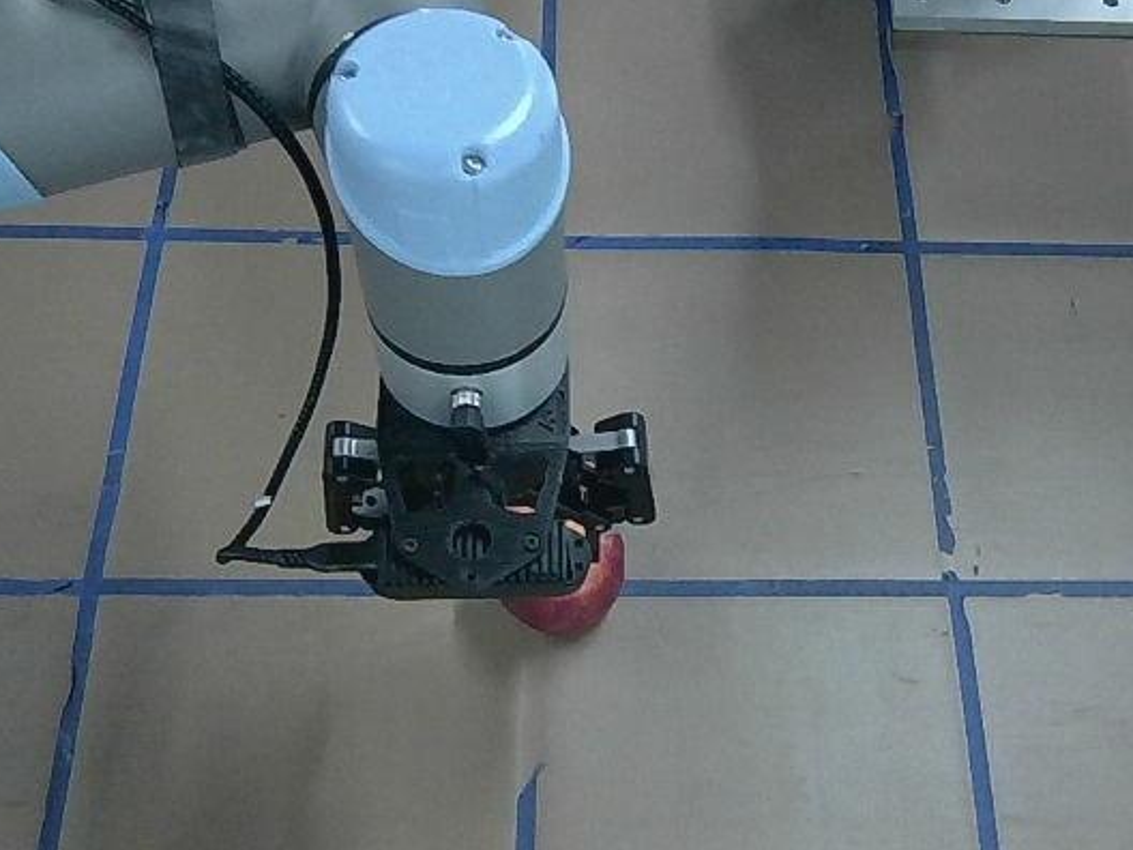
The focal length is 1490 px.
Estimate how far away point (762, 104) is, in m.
1.039
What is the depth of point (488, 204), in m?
0.471
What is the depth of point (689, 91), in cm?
104.0
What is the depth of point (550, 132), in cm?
47.8
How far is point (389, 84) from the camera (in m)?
0.472
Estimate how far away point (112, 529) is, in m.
0.861
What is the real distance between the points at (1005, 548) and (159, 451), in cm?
50.3
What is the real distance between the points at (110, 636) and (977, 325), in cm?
55.0
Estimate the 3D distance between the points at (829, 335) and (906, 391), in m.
0.060
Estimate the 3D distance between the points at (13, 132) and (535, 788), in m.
0.447
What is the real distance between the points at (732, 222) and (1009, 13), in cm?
27.5
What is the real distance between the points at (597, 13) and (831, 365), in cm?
32.5
